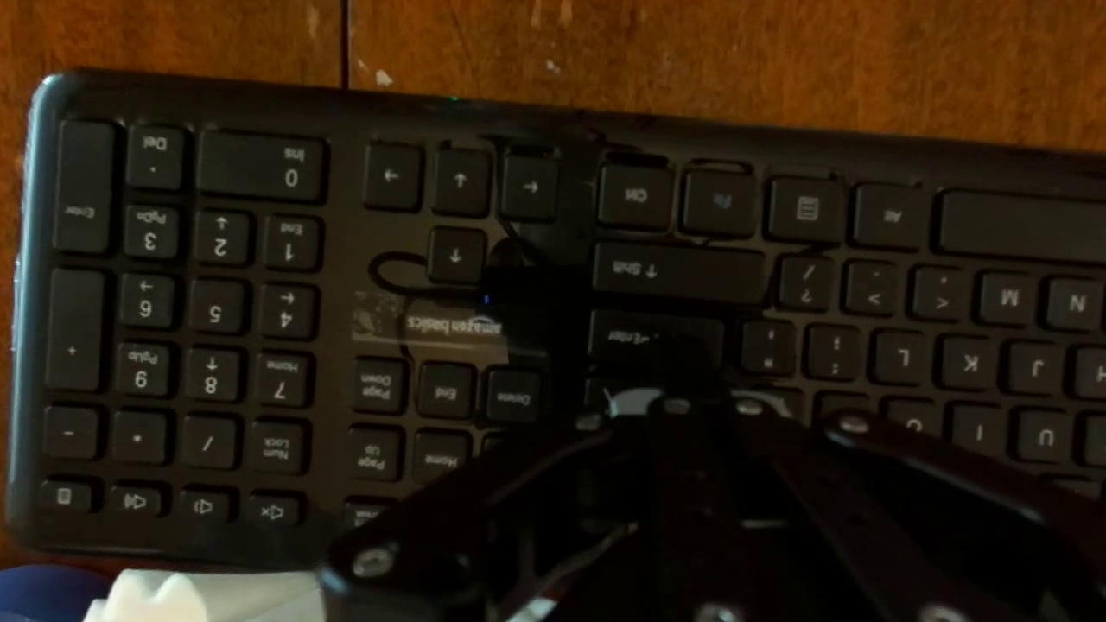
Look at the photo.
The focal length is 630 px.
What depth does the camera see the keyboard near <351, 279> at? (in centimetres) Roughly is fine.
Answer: 18 cm
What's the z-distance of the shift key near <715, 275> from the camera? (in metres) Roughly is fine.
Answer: 0.18 m
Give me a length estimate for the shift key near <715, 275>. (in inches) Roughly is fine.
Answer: 2 in
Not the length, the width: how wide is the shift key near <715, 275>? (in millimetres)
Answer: 14 mm
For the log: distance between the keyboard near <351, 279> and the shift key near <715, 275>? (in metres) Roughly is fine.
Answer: 0.10 m
